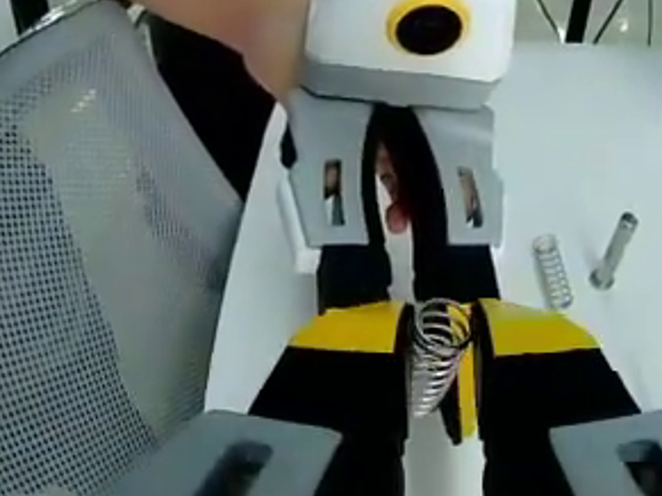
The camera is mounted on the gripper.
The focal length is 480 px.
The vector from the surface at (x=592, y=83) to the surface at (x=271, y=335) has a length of 17.9 inches.
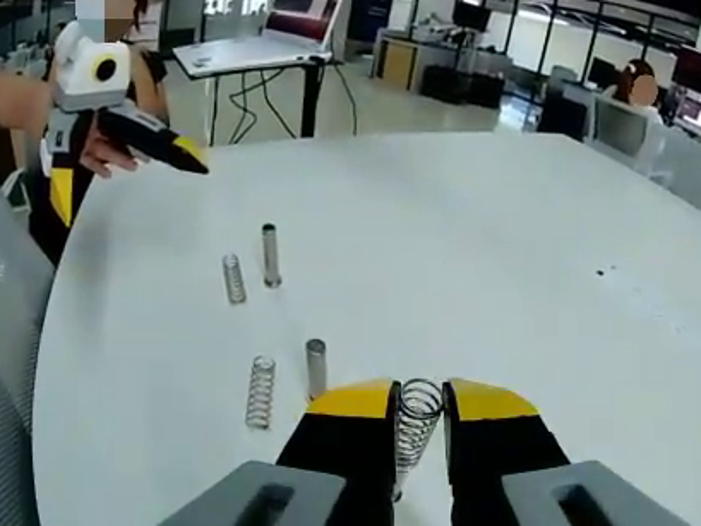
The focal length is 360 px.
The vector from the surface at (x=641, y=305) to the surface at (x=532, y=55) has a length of 219.6 inches.
